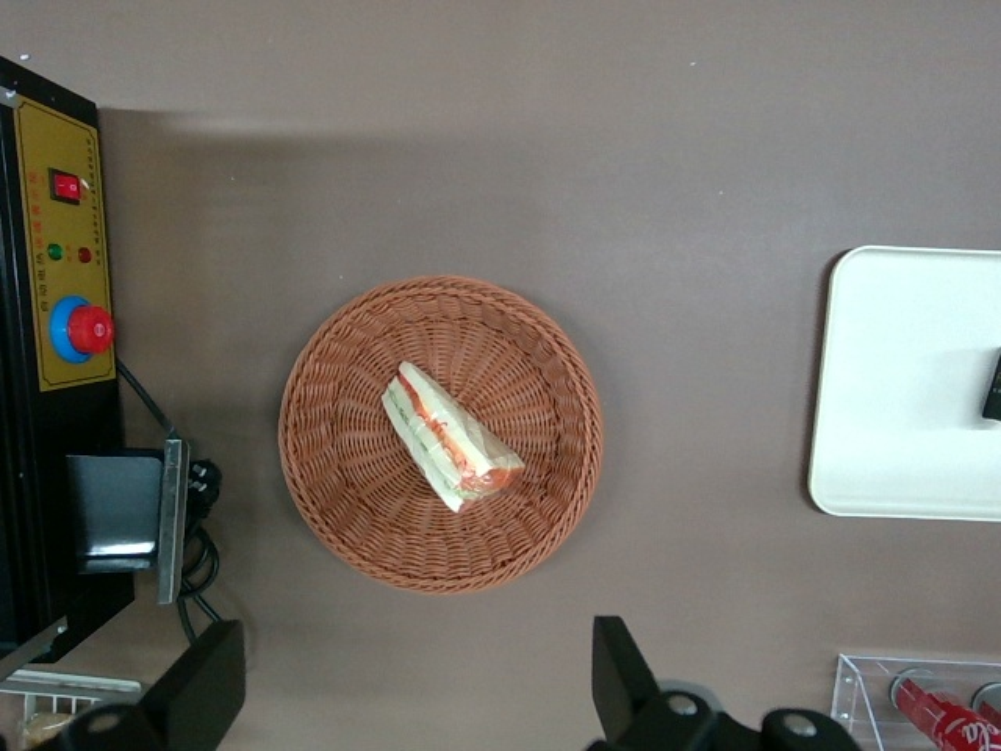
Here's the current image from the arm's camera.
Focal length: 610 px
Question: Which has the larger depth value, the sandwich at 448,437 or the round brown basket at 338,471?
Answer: the round brown basket

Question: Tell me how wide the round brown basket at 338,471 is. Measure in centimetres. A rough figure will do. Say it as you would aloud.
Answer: thirty centimetres

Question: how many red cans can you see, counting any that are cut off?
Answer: there are two red cans in view.

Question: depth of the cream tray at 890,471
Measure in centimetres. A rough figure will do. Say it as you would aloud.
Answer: sixty centimetres

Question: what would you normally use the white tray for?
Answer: it's normally used for carrying or serving things like food.

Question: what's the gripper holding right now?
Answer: nothing

